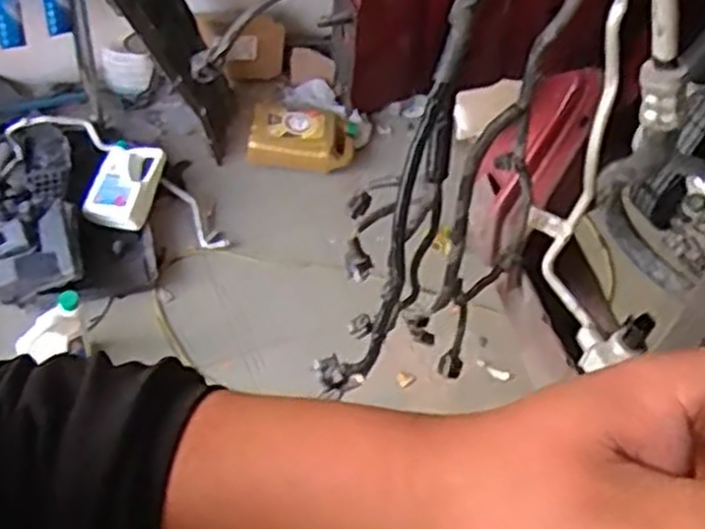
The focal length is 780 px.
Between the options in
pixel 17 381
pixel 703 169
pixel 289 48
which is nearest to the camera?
pixel 17 381

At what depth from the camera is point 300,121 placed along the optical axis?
2018 mm

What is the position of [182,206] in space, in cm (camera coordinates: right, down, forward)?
(-41.3, -14.1, 186.5)

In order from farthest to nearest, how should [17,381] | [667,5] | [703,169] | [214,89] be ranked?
[214,89], [703,169], [667,5], [17,381]

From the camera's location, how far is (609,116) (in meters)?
0.55

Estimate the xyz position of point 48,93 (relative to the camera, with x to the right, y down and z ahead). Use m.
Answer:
(-0.849, -0.476, 2.080)

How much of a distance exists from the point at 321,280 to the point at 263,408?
1.54 meters

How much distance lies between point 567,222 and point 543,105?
121 millimetres

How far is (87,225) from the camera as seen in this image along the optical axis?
1.78 metres

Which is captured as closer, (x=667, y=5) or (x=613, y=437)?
(x=613, y=437)

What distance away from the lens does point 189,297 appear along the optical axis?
1.83m

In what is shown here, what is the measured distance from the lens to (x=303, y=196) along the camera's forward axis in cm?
195.2

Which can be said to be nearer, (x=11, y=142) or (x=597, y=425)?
(x=597, y=425)

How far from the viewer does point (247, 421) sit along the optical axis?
1.069 ft

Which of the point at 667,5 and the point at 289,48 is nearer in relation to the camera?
the point at 667,5

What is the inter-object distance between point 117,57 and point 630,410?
1994 mm

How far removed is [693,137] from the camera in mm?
599

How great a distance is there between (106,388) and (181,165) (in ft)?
5.87

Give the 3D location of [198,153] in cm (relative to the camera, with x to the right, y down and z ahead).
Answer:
(-42.6, -30.7, 211.2)

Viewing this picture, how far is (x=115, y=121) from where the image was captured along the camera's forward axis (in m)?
2.12

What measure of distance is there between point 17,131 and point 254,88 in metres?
0.70

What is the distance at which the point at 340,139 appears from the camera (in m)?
2.03

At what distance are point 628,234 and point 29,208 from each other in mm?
1448
